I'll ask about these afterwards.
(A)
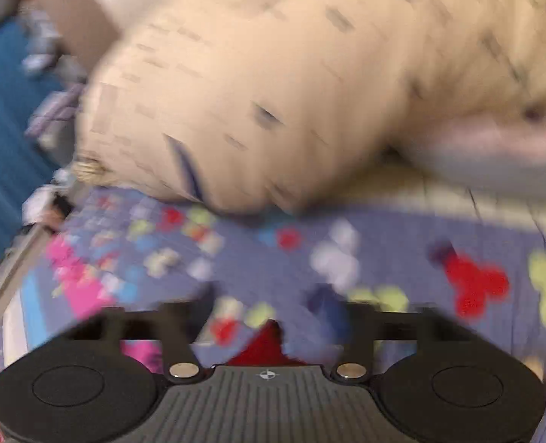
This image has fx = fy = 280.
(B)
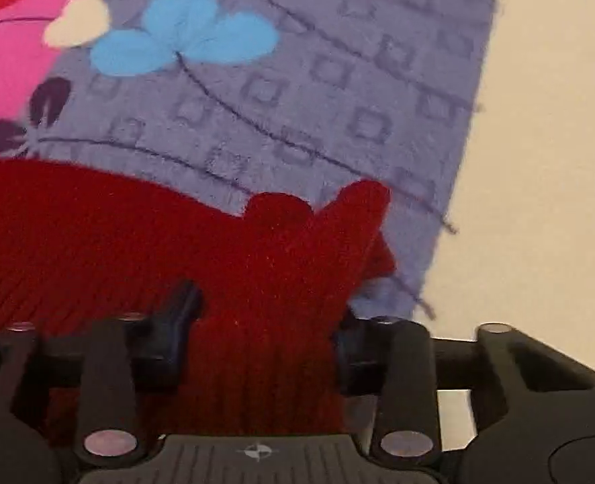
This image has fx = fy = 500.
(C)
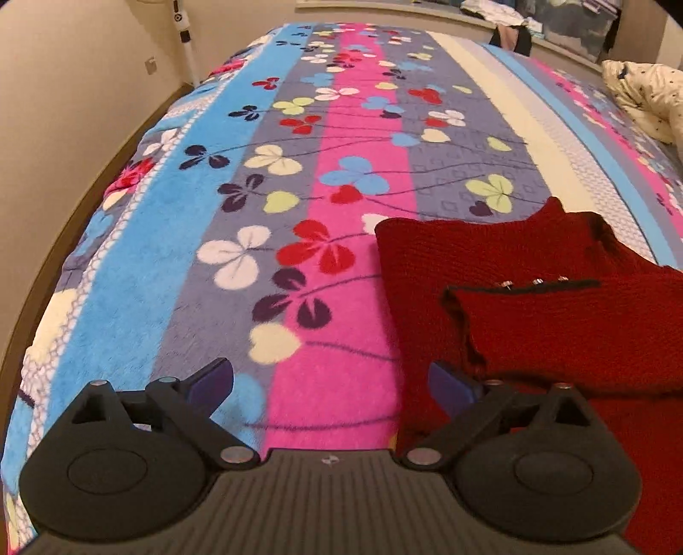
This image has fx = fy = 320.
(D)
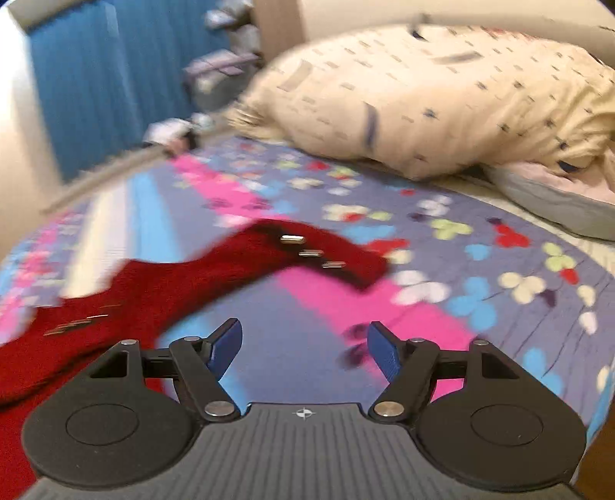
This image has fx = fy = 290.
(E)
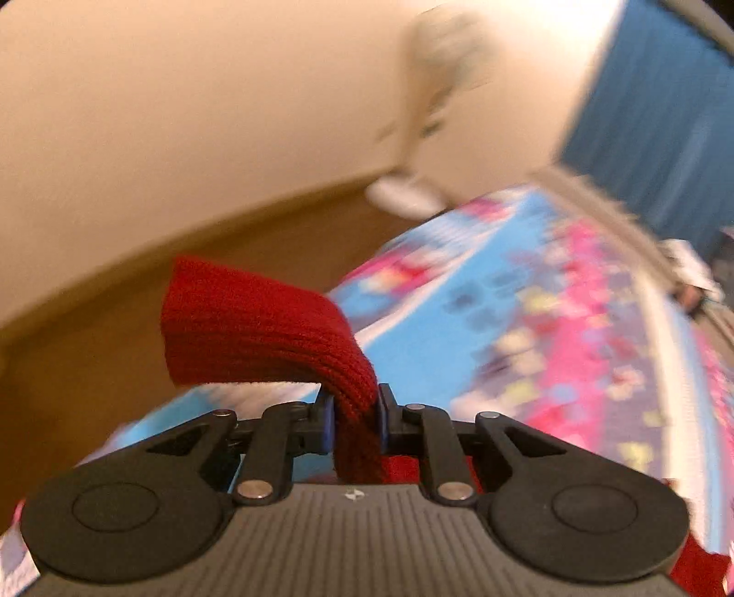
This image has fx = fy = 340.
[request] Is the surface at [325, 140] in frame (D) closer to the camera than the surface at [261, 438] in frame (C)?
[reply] nope
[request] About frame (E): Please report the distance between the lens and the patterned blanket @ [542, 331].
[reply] 49.9 centimeters
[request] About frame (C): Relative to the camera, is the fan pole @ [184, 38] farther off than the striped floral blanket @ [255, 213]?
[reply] yep
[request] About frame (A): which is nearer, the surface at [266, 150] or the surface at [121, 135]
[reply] the surface at [266, 150]
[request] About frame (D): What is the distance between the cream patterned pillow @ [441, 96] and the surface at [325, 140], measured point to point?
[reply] 37.6 centimeters
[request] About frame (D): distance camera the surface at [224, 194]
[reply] 73.4 centimeters
